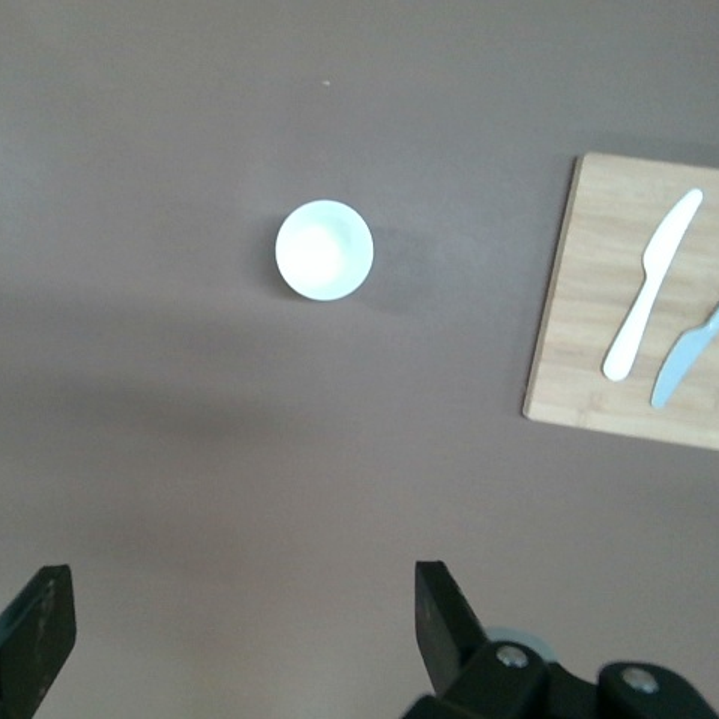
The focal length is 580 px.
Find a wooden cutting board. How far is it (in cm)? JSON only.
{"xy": [619, 198], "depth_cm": 49.3}
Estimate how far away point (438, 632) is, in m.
0.124
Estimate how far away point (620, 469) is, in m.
0.543
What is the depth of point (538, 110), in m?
0.499
